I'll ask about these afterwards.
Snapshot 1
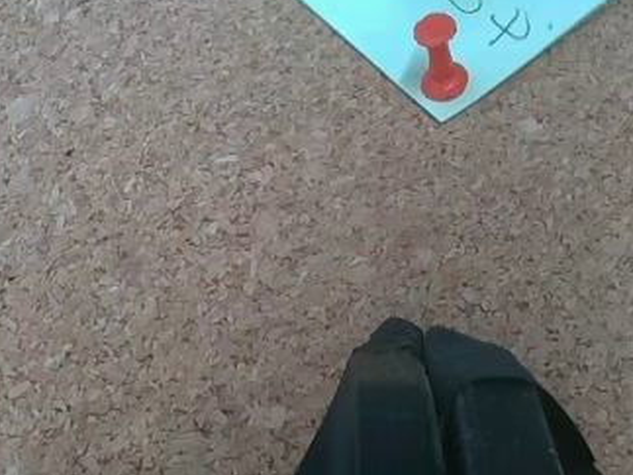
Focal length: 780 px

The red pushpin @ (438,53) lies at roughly 4.8 in from the camera.
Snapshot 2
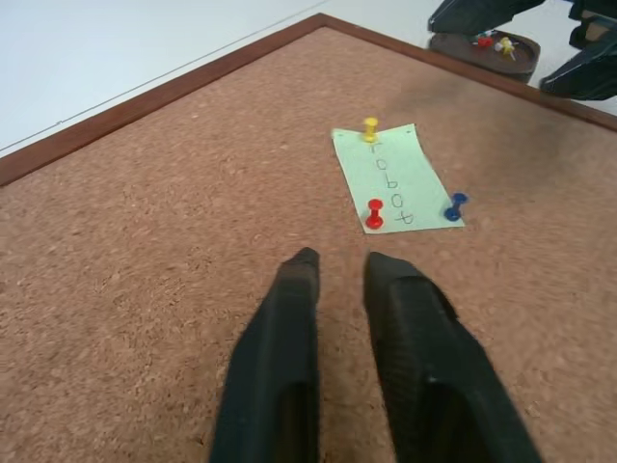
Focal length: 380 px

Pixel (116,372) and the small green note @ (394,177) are 6.0 in apart.
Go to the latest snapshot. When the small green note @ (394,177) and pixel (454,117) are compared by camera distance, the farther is pixel (454,117).
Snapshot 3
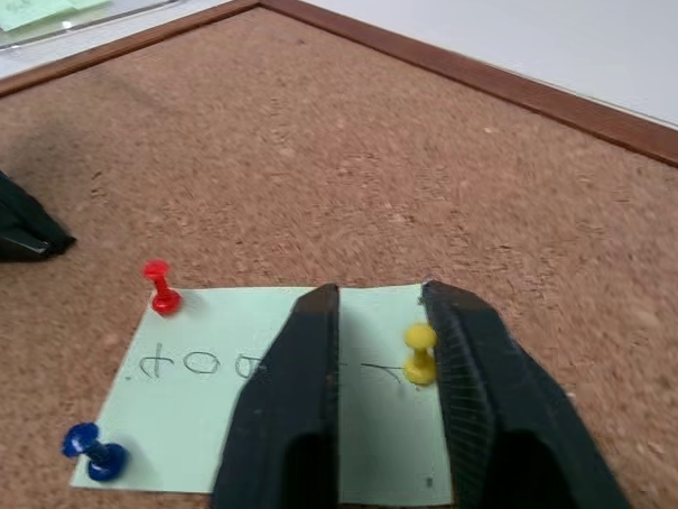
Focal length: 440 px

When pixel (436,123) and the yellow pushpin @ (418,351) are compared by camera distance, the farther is pixel (436,123).
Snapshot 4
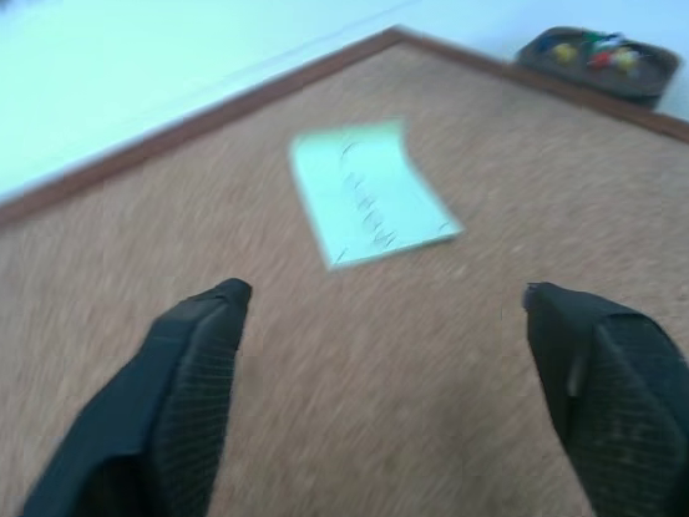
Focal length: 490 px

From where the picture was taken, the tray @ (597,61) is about 12.0 in away.
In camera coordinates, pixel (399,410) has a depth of 5.6 in.
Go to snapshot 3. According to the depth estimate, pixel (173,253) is 5.1 in from the camera.
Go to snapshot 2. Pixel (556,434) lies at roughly 4.7 in from the camera.
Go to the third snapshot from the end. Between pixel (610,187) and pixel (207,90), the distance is 9.6 in.
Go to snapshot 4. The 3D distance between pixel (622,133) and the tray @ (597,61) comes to 2.9 in.
